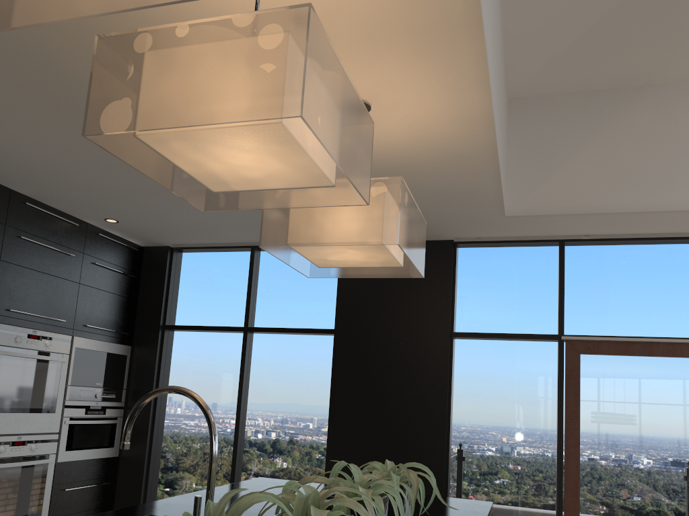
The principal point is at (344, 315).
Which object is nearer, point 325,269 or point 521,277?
point 325,269

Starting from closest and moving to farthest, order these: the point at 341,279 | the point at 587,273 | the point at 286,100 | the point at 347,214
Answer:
the point at 286,100 → the point at 347,214 → the point at 587,273 → the point at 341,279

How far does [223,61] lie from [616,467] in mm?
3654

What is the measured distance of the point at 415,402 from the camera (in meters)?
4.32

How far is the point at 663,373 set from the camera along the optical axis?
3.90 meters

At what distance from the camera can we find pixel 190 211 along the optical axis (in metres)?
4.15

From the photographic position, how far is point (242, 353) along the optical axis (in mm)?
4841

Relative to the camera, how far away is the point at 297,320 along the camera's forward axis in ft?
15.8

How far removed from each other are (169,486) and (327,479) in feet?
11.9

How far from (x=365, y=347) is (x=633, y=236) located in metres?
2.04

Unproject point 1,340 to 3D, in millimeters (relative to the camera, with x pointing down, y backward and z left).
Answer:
(169, -3834, 2213)

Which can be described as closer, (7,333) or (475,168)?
(475,168)

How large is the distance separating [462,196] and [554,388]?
5.14 ft

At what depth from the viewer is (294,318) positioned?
4.81 meters

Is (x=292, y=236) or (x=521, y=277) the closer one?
(x=292, y=236)

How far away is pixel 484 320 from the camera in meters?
4.37

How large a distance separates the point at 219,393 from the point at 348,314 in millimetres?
1292

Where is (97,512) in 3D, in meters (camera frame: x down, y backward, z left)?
(1.57, -4.71, 1.96)

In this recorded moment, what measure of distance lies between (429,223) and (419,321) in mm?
754

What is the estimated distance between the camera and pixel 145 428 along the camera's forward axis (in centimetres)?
494

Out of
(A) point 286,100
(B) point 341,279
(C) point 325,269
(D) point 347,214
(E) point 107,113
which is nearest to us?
(A) point 286,100

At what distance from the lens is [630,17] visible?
3.30 m

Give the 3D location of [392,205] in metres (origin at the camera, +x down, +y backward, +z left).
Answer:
(-0.39, -2.13, -0.17)
